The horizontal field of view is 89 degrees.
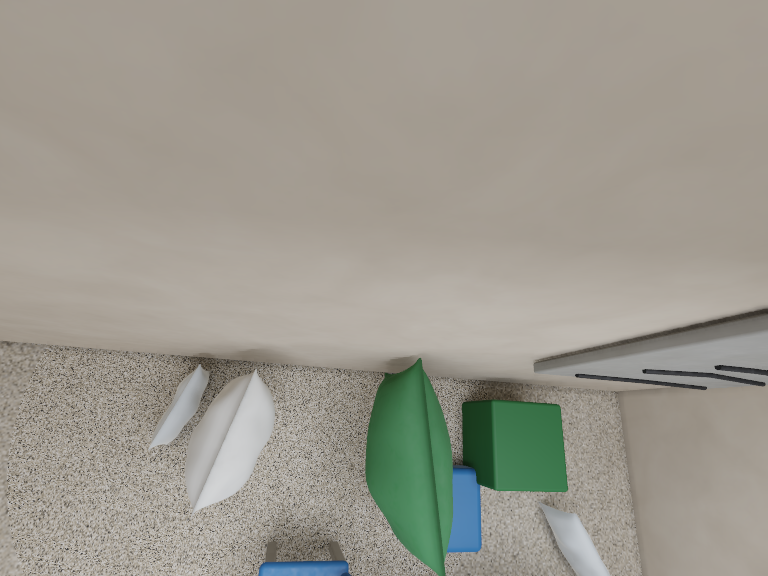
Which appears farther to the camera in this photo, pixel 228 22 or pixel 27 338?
pixel 27 338

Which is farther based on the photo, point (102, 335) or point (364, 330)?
point (102, 335)

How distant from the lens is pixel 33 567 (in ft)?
6.074

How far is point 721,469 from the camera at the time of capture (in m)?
2.156

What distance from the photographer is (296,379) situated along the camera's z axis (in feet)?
7.841

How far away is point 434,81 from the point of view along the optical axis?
0.366 meters

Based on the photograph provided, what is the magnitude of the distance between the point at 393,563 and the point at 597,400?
1784mm

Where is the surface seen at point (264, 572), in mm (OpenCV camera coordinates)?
(-521, 1240, 1704)

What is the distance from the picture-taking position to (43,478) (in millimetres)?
1960

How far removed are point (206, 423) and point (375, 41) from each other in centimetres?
176.1

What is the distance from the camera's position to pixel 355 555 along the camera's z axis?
2180mm

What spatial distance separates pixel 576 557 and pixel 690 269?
223.7 centimetres

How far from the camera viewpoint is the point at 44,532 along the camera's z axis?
6.230 feet

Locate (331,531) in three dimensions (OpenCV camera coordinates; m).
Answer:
(-0.294, 1.363, 2.188)

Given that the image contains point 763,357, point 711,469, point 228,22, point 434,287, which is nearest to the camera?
point 228,22

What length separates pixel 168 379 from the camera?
2.226 meters

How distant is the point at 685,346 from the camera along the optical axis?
43.68 inches

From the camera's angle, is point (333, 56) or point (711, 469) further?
point (711, 469)

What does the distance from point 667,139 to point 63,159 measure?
2.403 feet

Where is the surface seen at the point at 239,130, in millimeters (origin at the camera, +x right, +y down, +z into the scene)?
(-164, -179, 443)

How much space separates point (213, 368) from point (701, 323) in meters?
2.272

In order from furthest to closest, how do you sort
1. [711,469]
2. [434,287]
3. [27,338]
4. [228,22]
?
[711,469], [27,338], [434,287], [228,22]

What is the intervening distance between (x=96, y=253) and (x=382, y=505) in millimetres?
1472
